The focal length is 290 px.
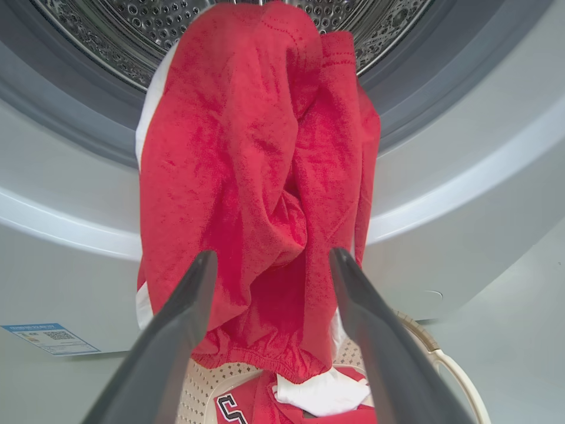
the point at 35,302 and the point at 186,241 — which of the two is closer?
the point at 186,241

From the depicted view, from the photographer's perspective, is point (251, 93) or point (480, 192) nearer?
point (251, 93)

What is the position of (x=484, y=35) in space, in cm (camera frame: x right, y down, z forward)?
(11.0, -9.7, 15.9)

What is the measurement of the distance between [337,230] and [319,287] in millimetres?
43

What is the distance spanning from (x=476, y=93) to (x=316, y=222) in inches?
5.28

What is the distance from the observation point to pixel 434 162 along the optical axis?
0.225 metres

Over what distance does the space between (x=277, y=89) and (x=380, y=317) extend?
111mm

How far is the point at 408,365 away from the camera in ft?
0.201

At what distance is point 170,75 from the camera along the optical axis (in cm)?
16.0

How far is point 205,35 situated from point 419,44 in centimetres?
12.9

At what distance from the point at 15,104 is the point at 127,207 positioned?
0.092 metres

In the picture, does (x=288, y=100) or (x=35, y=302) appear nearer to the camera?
(x=288, y=100)

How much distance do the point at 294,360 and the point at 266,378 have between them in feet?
0.266

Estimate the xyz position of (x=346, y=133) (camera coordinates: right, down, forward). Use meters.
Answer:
(0.034, -0.042, 0.157)

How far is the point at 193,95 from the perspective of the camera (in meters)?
0.161

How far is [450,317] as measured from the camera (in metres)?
0.499

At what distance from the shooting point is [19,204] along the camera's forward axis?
19.1 centimetres

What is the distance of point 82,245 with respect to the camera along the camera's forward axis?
207mm

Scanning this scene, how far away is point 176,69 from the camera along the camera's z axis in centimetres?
15.9

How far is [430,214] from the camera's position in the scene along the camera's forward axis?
0.790 ft

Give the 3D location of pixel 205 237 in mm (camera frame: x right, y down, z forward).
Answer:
(-46, 15, 171)
